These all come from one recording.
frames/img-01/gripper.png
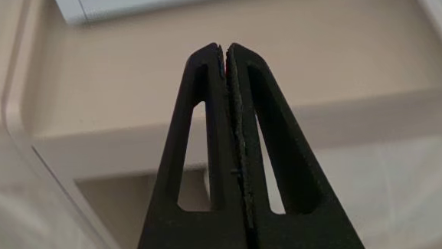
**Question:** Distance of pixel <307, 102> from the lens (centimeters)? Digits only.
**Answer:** 43.4

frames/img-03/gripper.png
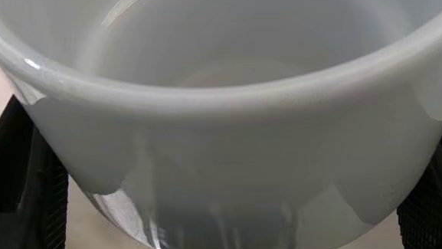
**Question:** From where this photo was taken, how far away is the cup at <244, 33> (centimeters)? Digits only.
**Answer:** 12.7

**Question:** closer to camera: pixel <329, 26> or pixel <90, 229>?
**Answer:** pixel <329, 26>

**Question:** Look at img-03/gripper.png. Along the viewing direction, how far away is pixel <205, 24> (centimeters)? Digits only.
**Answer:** 12.5

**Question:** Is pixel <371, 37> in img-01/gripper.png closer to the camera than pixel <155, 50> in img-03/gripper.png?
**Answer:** Nope

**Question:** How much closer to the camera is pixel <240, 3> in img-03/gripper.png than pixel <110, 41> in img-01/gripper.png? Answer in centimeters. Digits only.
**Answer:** 36.4

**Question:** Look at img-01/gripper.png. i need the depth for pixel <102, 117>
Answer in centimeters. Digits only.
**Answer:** 44.3

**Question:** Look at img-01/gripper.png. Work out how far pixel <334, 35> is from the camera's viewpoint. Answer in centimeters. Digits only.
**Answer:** 47.0

